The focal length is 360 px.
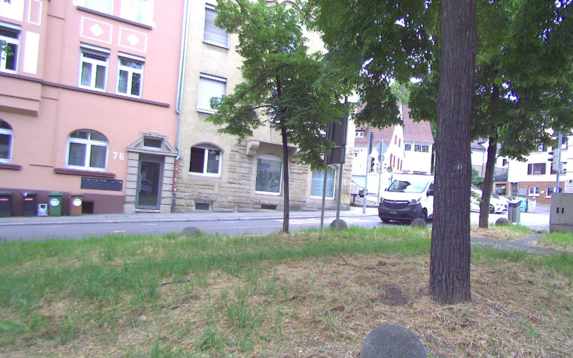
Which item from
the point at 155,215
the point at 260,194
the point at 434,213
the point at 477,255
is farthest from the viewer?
the point at 260,194

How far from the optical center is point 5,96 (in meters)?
14.4

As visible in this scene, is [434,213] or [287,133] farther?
[287,133]

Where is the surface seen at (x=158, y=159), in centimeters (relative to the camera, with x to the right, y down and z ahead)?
(-589, -84, 1715)

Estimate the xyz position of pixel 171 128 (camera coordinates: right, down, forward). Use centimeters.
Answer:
(-527, -224, 1718)

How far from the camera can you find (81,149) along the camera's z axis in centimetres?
1609

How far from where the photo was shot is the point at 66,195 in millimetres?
15177

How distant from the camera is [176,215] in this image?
15.0m

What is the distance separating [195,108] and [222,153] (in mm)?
2365

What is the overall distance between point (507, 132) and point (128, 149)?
579 inches

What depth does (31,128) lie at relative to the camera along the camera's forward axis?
14.9 metres

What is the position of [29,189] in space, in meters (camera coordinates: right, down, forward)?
(-9.75, 0.41, 14.43)

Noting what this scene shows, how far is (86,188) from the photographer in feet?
51.6

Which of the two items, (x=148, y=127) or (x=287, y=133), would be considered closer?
(x=287, y=133)

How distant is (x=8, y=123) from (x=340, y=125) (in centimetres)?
1315

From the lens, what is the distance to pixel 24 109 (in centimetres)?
1479

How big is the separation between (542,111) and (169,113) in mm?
14675

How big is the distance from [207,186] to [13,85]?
819 centimetres

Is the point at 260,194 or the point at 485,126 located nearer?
the point at 485,126

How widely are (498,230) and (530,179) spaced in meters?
46.1

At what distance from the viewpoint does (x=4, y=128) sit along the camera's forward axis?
14770 millimetres

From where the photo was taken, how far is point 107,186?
631 inches

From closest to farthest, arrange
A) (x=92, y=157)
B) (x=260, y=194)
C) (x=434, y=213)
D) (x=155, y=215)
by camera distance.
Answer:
(x=434, y=213)
(x=155, y=215)
(x=92, y=157)
(x=260, y=194)
